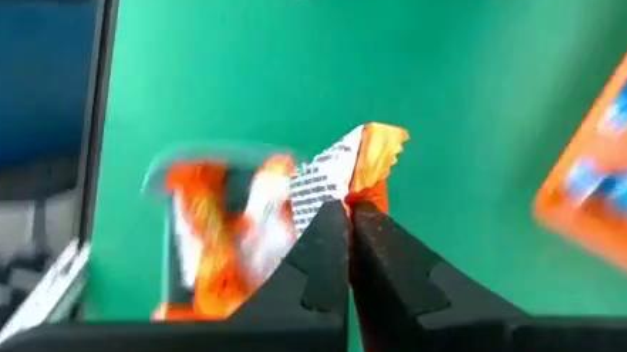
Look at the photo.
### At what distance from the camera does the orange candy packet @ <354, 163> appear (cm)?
11.4 centimeters.

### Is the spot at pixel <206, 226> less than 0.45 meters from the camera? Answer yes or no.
Yes.

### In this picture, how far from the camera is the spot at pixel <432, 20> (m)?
0.255 meters.

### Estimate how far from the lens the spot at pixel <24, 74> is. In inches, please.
19.8 inches.

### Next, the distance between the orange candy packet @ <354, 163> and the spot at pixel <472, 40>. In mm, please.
171 millimeters.

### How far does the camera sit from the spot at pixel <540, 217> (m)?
0.245 meters.

